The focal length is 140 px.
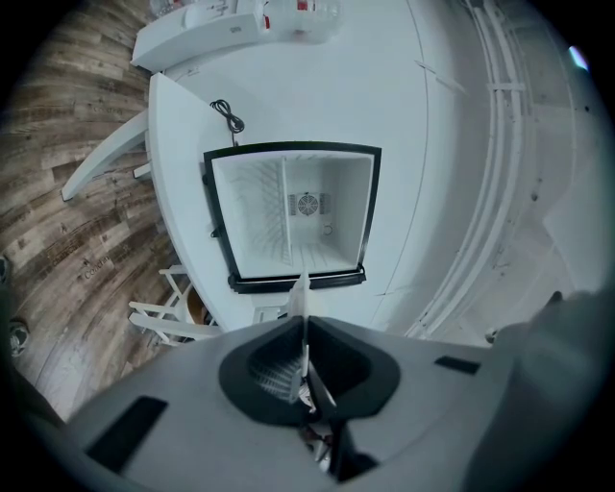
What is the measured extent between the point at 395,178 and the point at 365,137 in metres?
0.471

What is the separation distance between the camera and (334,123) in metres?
0.634

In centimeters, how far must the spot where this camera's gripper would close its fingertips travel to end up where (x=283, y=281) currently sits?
38.1

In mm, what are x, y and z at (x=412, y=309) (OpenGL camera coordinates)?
(1917, -1189, -2126)

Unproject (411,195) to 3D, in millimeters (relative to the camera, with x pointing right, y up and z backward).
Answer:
(933, 429, -1078)

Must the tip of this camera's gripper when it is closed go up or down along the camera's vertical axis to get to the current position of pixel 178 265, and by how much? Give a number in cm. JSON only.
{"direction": "down", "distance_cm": 10.7}

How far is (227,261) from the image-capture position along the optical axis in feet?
1.503

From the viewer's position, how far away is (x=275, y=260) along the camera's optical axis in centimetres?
53.9

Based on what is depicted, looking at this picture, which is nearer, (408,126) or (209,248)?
(209,248)

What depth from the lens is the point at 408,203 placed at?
1.114 m

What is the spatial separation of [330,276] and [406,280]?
1733mm

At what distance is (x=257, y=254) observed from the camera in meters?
0.568

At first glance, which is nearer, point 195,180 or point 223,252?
point 195,180

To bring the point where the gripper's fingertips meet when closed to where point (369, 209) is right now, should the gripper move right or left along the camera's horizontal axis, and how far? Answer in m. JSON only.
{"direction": "right", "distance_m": 0.179}

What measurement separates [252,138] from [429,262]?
7.329 ft

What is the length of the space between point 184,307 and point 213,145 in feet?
2.330

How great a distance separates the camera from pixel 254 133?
2.051 feet

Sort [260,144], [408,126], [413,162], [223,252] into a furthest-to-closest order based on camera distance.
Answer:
[413,162] > [408,126] > [223,252] > [260,144]

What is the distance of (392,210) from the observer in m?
1.144

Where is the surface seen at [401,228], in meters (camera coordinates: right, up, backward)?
(0.913, 0.152, -1.242)

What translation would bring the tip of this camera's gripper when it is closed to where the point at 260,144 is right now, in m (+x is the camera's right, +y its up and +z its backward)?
(-0.113, 0.285, -0.181)

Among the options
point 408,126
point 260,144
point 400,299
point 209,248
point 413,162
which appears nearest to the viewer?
point 260,144

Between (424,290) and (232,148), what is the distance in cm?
274.6

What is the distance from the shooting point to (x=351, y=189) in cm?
46.7

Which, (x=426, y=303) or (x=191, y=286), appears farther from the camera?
(x=426, y=303)

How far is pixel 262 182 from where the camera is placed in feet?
1.688

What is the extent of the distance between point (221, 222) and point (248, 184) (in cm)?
21.7
